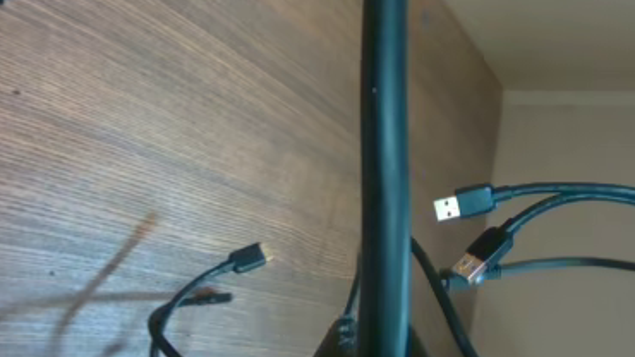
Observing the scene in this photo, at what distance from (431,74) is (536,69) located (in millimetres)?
259

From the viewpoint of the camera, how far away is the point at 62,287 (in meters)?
0.338

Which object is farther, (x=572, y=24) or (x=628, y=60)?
(x=628, y=60)

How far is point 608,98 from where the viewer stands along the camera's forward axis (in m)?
0.878

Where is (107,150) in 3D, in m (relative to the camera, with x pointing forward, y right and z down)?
(0.353, -0.127, -0.018)

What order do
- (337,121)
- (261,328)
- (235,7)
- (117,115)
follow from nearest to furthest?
(117,115), (235,7), (261,328), (337,121)

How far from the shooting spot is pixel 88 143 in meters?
0.342

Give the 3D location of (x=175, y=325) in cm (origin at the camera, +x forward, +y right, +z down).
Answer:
(40.8, -9.8, 10.3)

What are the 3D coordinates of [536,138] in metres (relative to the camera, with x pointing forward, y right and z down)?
(0.933, 0.382, -0.070)

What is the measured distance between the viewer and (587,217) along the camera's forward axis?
0.856 metres

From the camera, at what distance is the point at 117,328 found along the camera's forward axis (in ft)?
1.213

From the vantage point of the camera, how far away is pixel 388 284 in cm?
6.7

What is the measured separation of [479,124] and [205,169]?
0.584 metres

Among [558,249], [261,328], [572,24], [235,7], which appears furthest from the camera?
[558,249]

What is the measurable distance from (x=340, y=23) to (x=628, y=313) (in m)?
0.619

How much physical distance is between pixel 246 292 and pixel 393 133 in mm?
413

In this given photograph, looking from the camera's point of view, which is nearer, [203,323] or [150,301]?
[150,301]

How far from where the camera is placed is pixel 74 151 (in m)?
0.336

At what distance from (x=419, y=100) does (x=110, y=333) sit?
1.522 feet

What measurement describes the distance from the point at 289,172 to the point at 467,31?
45.1cm

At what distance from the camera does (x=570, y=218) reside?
2.859 ft

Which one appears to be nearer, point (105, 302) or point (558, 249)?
point (105, 302)

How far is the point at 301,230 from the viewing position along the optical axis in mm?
517
